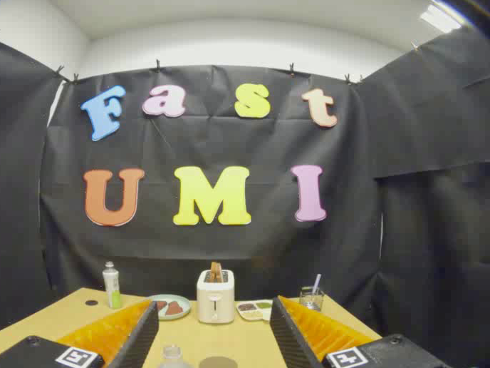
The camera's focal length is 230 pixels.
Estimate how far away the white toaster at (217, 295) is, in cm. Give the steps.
Actual size ≈ 11.9 cm
Edge pixels: (197, 297), (234, 295)
Apparent size = sqrt((234 - 197)^2 + (297 - 295)^2) = 37 px
Distance from the camera = focal length * actual size / apparent size = 230 * 11.9 / 37 = 74.0 cm
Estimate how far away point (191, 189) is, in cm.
103.6
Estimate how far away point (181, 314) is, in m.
0.721
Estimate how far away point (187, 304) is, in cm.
81.7
